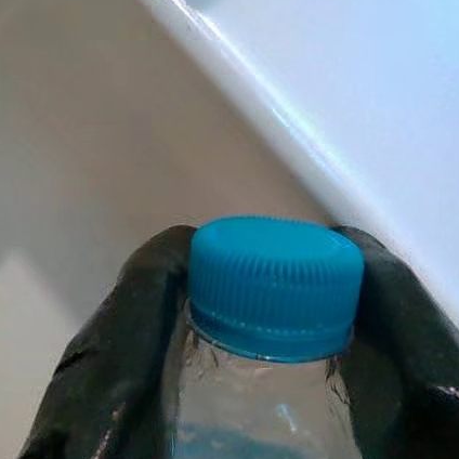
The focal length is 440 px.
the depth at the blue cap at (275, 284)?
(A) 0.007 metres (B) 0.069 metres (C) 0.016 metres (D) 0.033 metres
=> (B) 0.069 metres
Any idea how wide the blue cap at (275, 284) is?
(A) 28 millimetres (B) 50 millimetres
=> (A) 28 millimetres
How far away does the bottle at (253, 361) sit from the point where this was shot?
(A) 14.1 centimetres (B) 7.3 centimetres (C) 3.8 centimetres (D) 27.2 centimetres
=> (B) 7.3 centimetres
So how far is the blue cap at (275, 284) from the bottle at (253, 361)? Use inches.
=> 0.6 inches.
